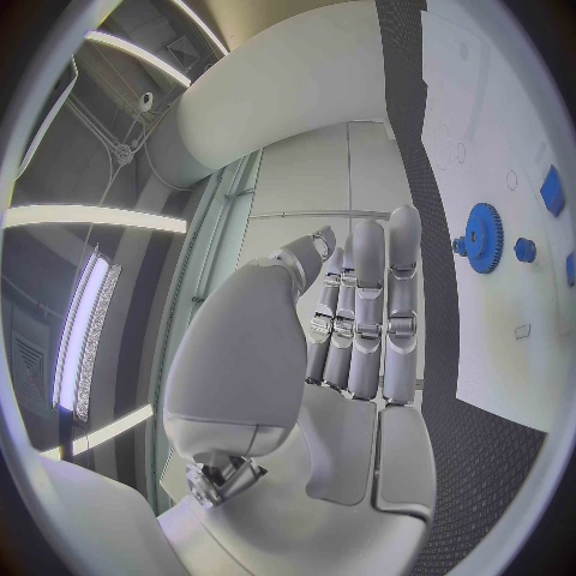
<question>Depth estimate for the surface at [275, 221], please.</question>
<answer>1257 mm or so.</answer>
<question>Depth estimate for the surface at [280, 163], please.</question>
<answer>1376 mm or so.</answer>
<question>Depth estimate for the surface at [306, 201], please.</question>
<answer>1202 mm or so.</answer>
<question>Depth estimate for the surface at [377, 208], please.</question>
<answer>1012 mm or so.</answer>
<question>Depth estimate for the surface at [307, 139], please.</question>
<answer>1330 mm or so.</answer>
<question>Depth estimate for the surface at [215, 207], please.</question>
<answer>1924 mm or so.</answer>
